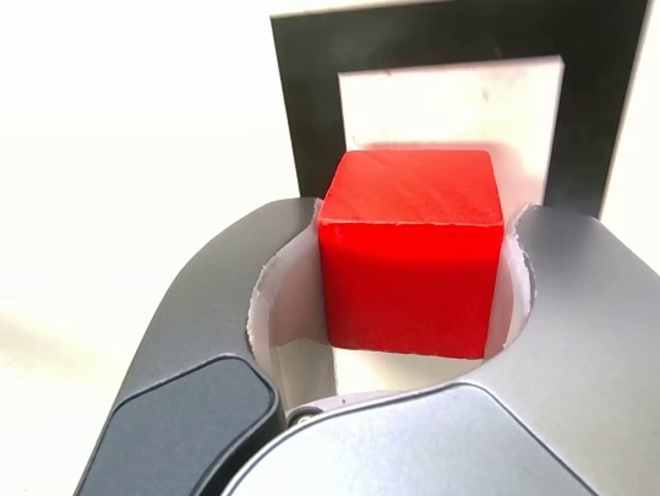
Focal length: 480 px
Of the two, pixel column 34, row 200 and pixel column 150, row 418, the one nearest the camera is pixel column 150, row 418.
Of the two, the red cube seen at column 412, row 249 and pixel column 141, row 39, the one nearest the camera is the red cube seen at column 412, row 249.
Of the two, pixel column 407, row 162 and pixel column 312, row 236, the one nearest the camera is pixel column 312, row 236.
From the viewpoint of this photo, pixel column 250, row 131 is 6.2 inches away.
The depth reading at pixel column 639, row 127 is 5.3 inches.
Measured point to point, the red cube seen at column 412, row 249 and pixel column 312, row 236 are 0.8 inches apart.
